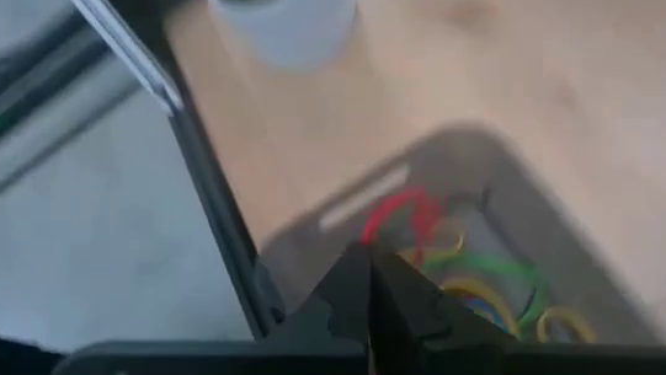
**Question:** Give the depth of the bin near (511,188) relative to the camera.
A) 4.8 inches
B) 9.8 inches
**Answer:** B

**Question:** dist the surface at (591,36) to the bin near (511,188)?
A) 4.4 inches
B) 6.8 inches
**Answer:** A

**Question:** How far does the surface at (591,36) lie from the point of view of this shot?
A) 10.1 inches
B) 21.9 inches
**Answer:** A

**Question:** Please determine whether the surface at (410,343) is closer to the camera than the surface at (527,304).
A) No
B) Yes
**Answer:** B

**Question:** Please report the distance between the lens and the surface at (336,332).
A) 3.6 inches
B) 2.4 inches
C) 1.6 inches
D) 5.5 inches
**Answer:** B

**Question:** what is the distance from camera to the surface at (201,86) minus the distance to the surface at (613,69)
A) 2.0 inches
B) 8.1 inches
C) 16.0 inches
D) 4.0 inches
**Answer:** D

**Question:** Find the depth of the surface at (606,342).
A) 12.1 inches
B) 8.4 inches
C) 17.4 inches
**Answer:** B

**Question:** Between the surface at (410,343) and the surface at (336,332), what's the distance?
**Answer:** 0.6 inches

